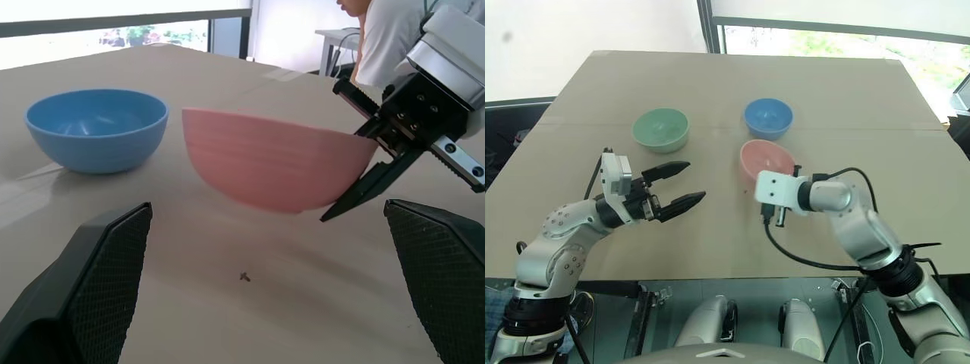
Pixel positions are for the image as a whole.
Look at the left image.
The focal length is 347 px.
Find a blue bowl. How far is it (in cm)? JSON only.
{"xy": [97, 128], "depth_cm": 39.8}
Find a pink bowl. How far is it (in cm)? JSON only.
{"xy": [273, 159], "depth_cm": 19.4}
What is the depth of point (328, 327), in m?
0.207
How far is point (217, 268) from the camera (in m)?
0.241
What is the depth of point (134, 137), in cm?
30.9
